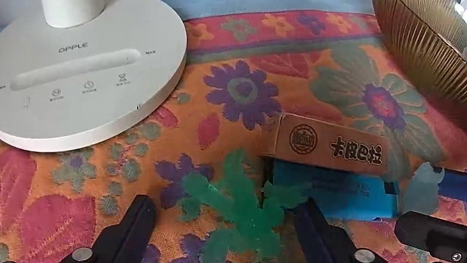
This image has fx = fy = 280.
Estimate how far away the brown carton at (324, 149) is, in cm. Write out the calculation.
Physical size ≈ 1.9 cm
Endpoints: (321, 167), (329, 122)
Apparent size = √((329 - 321)² + (167 - 122)²) = 46 px
Depth = focal length × physical size / apparent size = 280 × 1.9 / 46 = 11.6 cm
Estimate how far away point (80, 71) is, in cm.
14.6
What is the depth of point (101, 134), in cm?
13.1
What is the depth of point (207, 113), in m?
0.159
